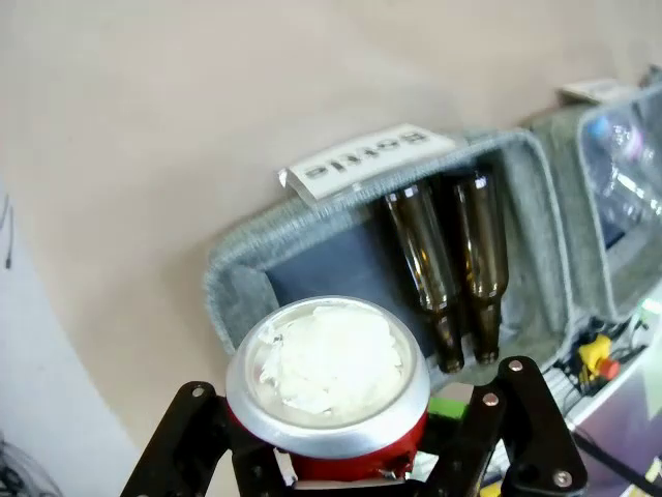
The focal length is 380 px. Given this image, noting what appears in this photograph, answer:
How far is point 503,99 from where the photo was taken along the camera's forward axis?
13.50 inches

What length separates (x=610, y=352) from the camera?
0.699 metres

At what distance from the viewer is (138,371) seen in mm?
285

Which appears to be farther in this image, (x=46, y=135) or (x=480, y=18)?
(x=480, y=18)

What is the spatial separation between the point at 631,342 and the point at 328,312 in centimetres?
96.3

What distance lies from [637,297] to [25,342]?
635mm

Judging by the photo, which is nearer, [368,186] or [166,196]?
[368,186]

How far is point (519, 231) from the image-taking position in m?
0.329

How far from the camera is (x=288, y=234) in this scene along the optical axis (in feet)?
0.738

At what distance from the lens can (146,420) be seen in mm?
294

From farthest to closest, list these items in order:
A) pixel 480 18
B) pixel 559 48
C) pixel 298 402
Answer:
pixel 559 48 > pixel 480 18 > pixel 298 402

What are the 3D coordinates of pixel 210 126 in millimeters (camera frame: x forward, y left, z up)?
(270, 93, 99)

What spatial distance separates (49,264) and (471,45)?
17.35 inches

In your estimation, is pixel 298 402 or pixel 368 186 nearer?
pixel 298 402

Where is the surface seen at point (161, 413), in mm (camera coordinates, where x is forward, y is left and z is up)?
(297, 154, -145)

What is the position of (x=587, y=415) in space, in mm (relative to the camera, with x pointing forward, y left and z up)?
(645, -573, -361)

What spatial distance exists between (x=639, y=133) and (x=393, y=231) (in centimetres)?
45.4

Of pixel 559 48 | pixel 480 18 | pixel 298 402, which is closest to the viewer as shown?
pixel 298 402

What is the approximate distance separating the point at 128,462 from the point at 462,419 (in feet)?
1.155

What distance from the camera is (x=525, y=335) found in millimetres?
365

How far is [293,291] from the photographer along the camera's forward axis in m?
0.307

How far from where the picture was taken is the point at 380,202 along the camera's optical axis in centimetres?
30.5

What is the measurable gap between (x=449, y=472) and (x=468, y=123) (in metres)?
0.334
